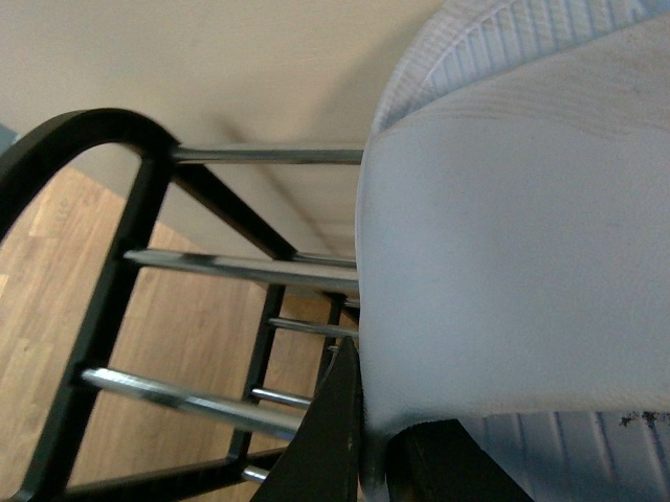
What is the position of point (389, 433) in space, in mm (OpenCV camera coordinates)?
(9, 30, 71)

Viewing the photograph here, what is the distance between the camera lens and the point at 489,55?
4.71 inches

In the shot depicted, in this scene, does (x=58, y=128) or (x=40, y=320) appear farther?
(x=40, y=320)

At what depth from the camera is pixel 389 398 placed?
73mm

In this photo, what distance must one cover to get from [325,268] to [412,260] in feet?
0.319

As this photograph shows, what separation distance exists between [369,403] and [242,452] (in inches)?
11.03

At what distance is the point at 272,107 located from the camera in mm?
226

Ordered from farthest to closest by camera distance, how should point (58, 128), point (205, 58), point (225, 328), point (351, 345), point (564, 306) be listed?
point (225, 328)
point (205, 58)
point (58, 128)
point (351, 345)
point (564, 306)

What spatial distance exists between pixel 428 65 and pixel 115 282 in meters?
0.163

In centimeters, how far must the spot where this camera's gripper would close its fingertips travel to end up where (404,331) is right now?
2.7

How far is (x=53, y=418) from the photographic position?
0.175m

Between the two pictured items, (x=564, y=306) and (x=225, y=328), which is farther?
(x=225, y=328)

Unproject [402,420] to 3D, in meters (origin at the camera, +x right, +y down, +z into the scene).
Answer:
(0.011, 0.027, 0.068)

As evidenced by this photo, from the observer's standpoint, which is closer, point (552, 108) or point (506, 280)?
point (506, 280)

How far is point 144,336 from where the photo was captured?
0.820 metres

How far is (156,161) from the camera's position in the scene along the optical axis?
207 millimetres

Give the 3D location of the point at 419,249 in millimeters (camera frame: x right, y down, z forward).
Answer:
(16, -1, 78)

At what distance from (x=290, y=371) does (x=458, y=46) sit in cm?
64.4

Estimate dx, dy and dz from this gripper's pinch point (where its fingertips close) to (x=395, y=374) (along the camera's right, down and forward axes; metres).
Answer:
(0.003, 0.000, -0.023)

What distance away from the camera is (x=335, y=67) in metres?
0.190

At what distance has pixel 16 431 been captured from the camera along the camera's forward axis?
2.726 feet

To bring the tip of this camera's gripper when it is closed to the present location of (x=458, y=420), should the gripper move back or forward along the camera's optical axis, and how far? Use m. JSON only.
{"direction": "back", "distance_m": 0.032}

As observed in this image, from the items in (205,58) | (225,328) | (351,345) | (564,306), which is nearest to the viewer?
(564,306)

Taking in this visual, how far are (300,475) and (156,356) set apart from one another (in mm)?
824

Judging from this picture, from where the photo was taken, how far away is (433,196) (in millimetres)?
83

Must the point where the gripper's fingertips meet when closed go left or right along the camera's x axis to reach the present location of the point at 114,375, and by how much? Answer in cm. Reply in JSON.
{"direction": "left", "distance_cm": 10.4}

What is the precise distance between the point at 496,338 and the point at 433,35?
97 millimetres
